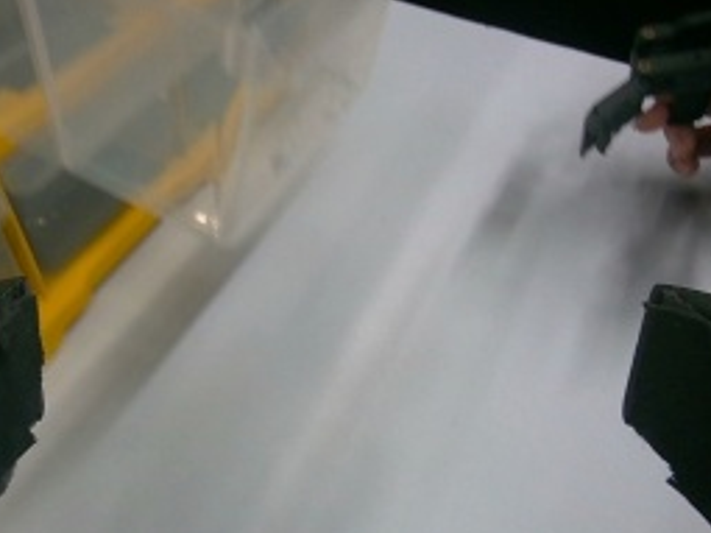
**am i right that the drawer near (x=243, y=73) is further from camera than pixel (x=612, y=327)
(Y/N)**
N.

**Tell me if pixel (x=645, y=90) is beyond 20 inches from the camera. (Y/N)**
N.

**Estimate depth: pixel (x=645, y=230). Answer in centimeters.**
About 39.9 centimeters.

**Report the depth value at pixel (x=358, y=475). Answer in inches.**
About 10.6 inches.

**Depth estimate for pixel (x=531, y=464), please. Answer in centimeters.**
About 28.6 centimeters.

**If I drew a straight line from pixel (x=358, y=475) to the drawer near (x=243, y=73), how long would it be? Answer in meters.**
About 0.191 meters.

